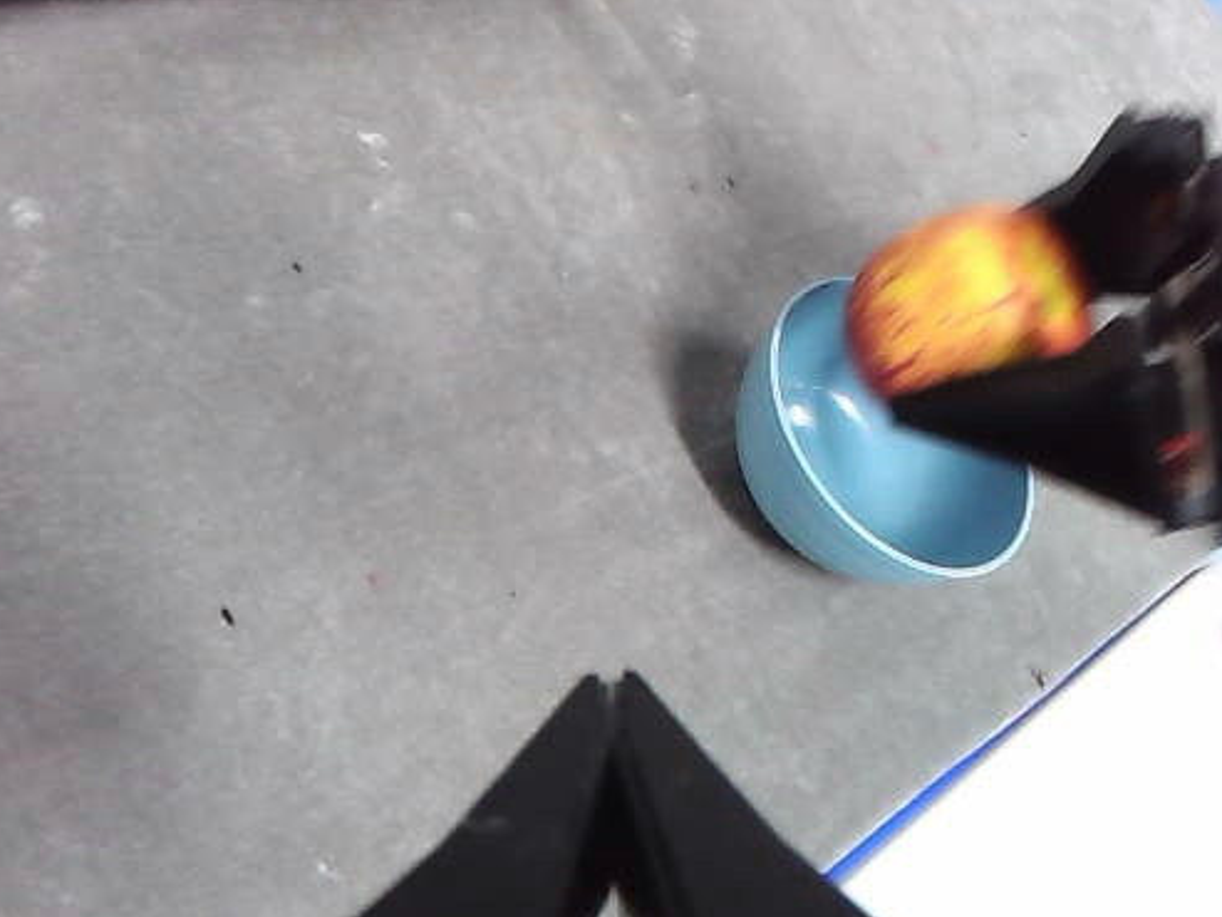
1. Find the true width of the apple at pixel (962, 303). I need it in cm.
4.9
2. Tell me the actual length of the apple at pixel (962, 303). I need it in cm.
6.9
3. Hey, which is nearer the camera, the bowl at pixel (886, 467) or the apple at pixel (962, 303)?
apple
